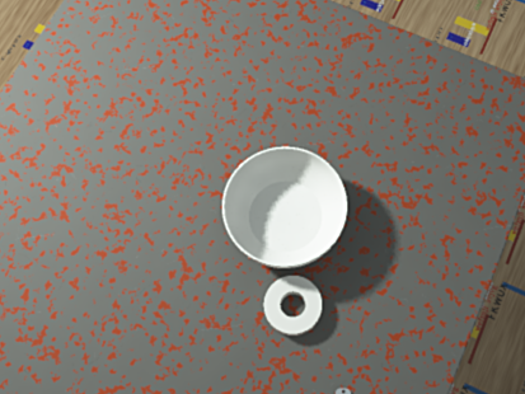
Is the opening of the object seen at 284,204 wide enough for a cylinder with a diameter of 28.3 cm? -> No
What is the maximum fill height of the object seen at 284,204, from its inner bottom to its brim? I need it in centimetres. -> Roughly 5.0 cm
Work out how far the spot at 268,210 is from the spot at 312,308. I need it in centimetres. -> Roughly 14.1 cm
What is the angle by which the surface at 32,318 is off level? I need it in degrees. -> Roughly 0°
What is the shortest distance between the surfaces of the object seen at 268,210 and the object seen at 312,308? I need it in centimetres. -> Roughly 1.3 cm
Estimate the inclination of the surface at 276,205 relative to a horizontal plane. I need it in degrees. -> Roughly 0°
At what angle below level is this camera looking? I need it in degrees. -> Roughly 72°
